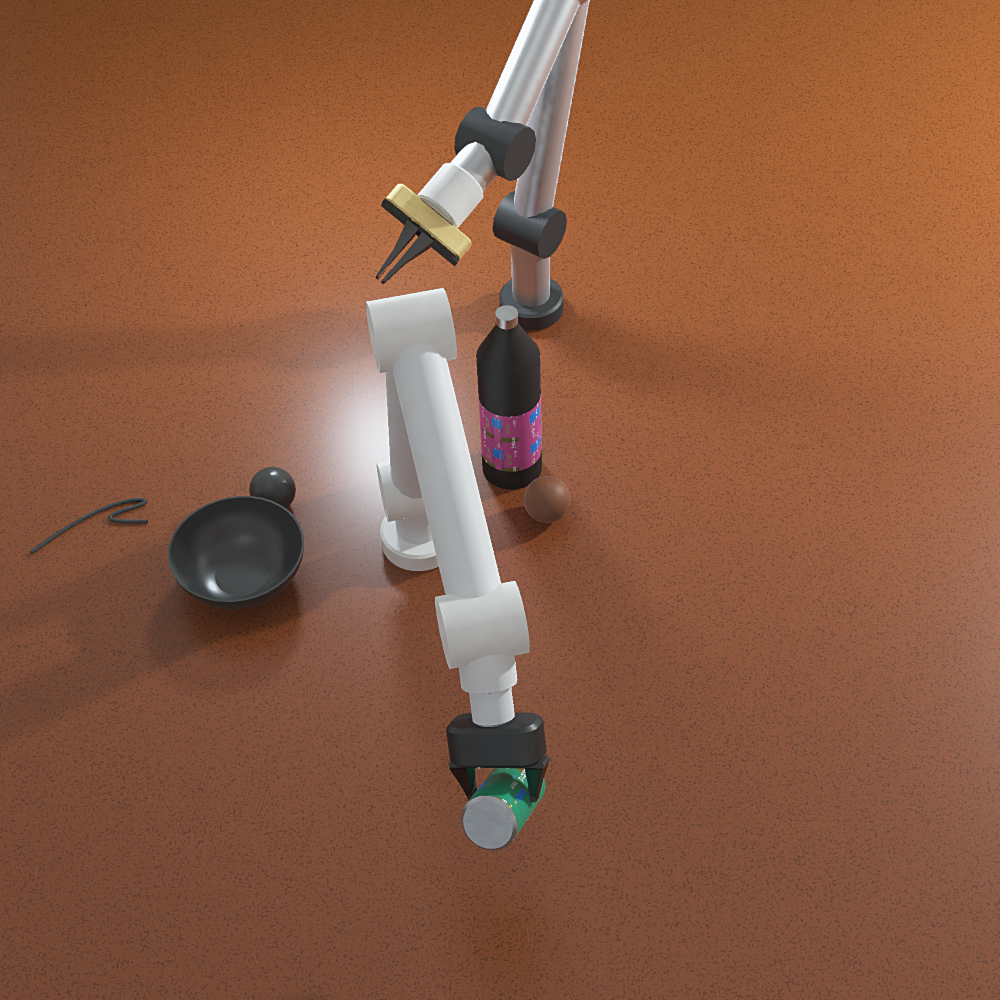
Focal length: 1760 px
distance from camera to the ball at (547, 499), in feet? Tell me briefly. That's 8 feet.
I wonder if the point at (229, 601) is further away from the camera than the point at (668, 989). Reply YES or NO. YES
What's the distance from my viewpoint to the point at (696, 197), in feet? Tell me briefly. About 10 feet.
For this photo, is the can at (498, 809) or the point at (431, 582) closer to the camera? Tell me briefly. The can at (498, 809) is nearer.
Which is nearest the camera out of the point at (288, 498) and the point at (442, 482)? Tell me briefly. The point at (442, 482) is closer to the camera.
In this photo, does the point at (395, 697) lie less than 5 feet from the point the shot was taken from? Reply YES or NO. NO
